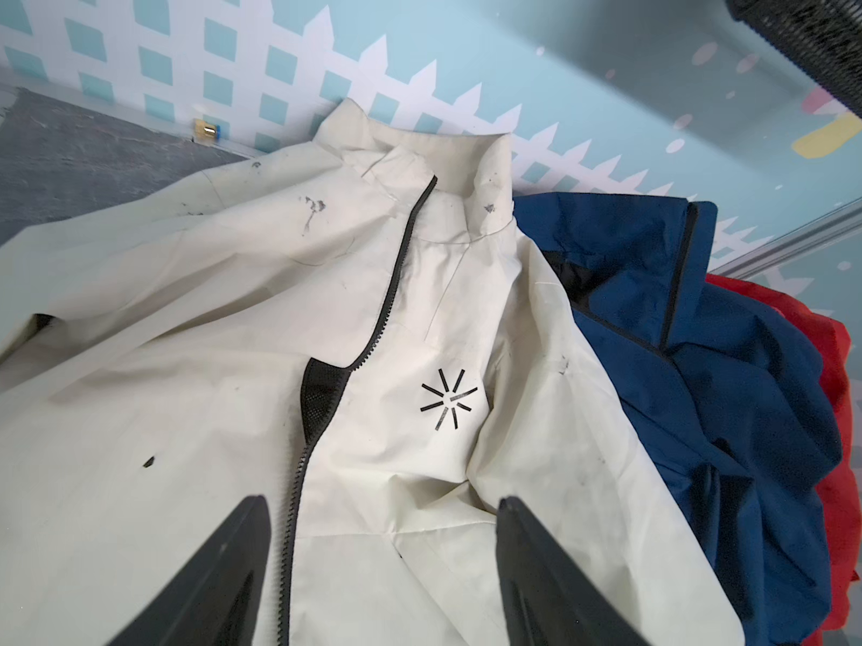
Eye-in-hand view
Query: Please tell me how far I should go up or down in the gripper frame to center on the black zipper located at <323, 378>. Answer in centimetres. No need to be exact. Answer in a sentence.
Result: Shift 11 centimeters down.
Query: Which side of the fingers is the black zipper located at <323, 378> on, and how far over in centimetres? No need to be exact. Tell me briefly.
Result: Something like 5 centimeters left.
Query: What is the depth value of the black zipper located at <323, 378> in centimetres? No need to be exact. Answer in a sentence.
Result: It's about 33 centimeters away.
